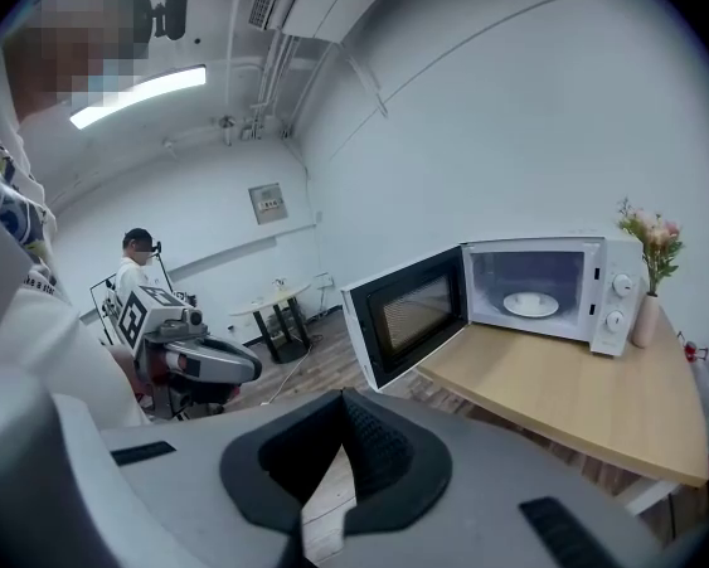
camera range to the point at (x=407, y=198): 1.43 meters
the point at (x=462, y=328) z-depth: 0.51 meters
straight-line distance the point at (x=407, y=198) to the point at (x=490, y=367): 1.38 meters
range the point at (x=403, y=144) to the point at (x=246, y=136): 2.24 meters
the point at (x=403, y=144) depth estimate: 1.25 meters
